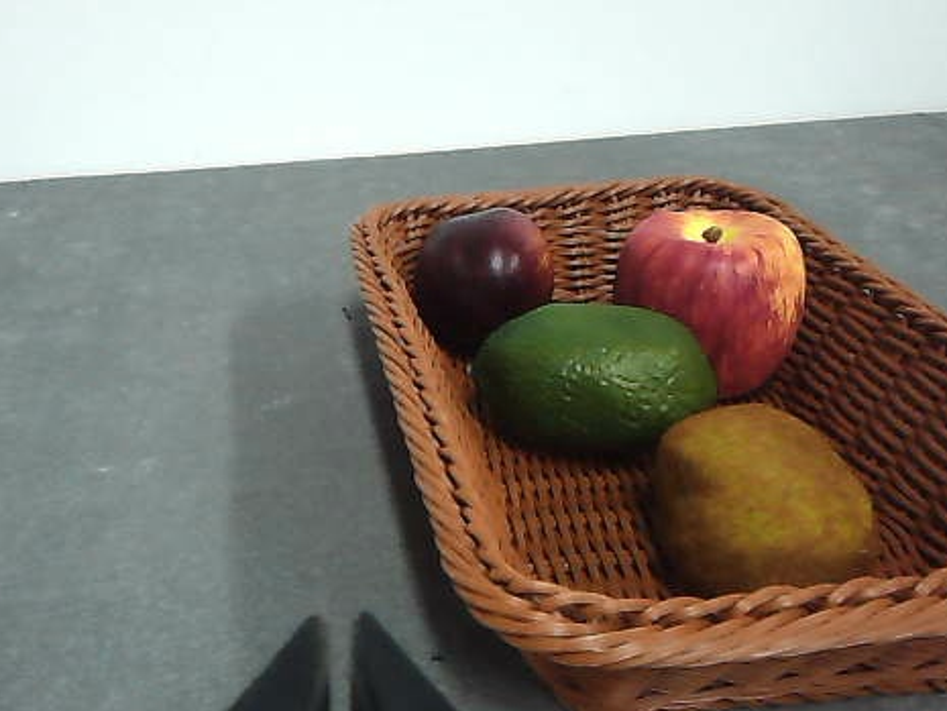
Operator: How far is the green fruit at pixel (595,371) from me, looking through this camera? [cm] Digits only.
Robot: 31.6
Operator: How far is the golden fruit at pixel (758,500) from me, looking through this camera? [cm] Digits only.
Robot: 25.5
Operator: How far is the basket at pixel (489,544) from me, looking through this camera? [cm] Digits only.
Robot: 22.3
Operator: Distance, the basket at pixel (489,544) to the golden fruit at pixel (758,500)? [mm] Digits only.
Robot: 85
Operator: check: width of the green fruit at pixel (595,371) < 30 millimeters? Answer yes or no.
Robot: No.
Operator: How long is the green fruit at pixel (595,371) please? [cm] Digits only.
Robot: 8.3
